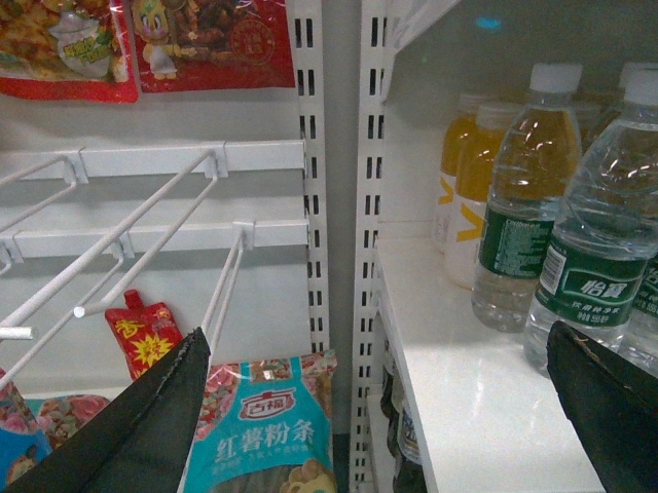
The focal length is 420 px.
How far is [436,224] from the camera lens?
0.508 meters

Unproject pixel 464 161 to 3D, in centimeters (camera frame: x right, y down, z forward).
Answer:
(11.7, -8.8, 39.3)

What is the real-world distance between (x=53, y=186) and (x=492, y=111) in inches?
18.49

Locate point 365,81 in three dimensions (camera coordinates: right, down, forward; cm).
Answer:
(2.8, -18.9, 45.4)

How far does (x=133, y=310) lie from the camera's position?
560 mm

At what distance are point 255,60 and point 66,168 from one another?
23.0 centimetres

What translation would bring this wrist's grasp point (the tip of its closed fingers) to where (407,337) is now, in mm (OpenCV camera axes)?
(54, 54, 286)

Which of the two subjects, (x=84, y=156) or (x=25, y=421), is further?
(x=84, y=156)

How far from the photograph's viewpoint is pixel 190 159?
443 mm

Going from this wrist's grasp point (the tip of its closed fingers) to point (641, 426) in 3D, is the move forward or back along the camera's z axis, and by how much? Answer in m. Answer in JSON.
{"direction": "back", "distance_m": 0.026}

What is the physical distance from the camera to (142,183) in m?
0.476

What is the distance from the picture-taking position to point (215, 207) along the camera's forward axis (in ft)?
1.644

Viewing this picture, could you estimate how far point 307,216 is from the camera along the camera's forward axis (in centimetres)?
53.0

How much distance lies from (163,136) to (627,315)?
1.505 ft

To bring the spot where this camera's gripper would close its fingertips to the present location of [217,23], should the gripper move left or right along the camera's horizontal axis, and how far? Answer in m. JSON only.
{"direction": "left", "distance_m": 0.117}

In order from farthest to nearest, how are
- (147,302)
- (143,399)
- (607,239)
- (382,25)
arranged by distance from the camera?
(147,302) → (382,25) → (607,239) → (143,399)

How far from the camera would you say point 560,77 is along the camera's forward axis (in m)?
0.288

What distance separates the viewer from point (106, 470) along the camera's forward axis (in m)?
0.063

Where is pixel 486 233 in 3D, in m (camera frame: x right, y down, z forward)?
(0.126, -0.018, 0.358)

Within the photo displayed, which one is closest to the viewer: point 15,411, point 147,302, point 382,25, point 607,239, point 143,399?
point 143,399

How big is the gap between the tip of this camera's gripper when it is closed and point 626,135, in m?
0.243

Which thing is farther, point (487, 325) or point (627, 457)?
point (487, 325)

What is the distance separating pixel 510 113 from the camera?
351mm

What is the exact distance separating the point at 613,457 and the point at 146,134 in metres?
0.482

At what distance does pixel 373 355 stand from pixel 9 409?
0.455 metres

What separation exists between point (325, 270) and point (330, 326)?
104 millimetres

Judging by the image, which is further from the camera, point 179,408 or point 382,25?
point 382,25
